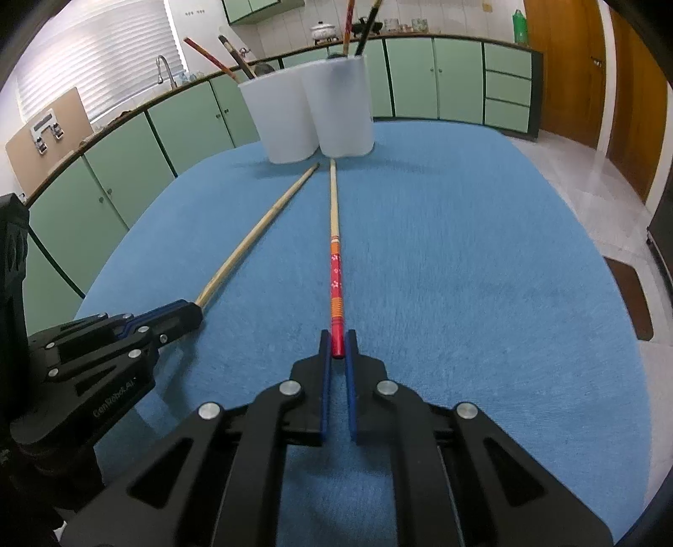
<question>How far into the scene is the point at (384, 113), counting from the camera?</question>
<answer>~1.792 m</answer>
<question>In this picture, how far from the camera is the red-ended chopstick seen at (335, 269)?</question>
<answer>~0.160 m</answer>
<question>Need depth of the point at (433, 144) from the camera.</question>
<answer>~0.279 m</answer>
